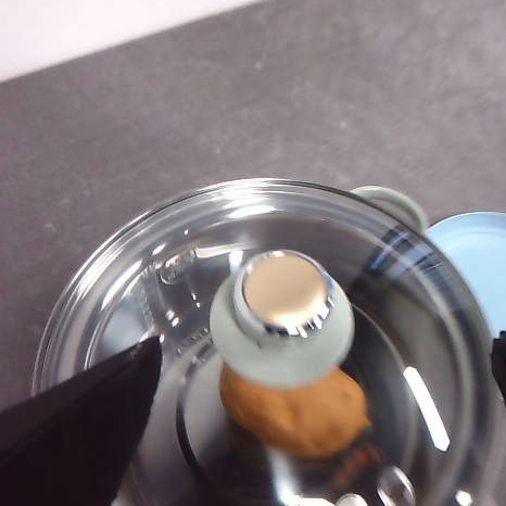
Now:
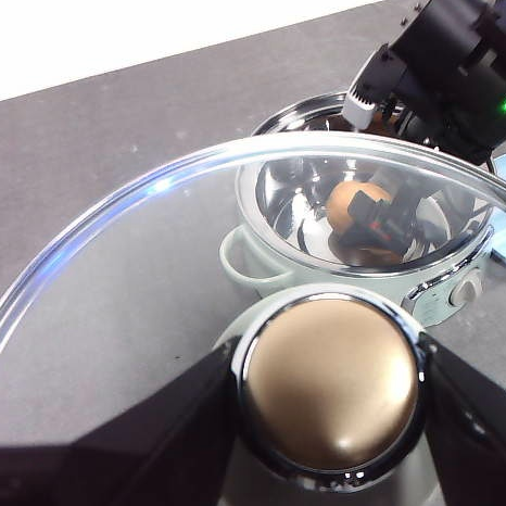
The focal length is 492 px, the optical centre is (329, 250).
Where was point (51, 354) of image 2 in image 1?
out of view
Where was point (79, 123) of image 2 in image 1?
out of view
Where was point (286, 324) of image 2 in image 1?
moved
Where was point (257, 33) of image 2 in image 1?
[60, 63]
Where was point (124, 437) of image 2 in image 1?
on the gripper
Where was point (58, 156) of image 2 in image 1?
out of view
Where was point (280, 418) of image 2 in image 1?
moved
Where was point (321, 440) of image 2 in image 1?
moved
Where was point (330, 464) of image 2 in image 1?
moved
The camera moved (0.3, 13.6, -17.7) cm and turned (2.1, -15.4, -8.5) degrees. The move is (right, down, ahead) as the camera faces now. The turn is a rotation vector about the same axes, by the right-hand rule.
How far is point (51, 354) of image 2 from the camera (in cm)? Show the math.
In image 1: out of view, so can't triangulate
Depth ≈ 49.3 cm
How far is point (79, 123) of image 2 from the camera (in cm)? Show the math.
In image 1: out of view, so can't triangulate
Depth ≈ 72.1 cm
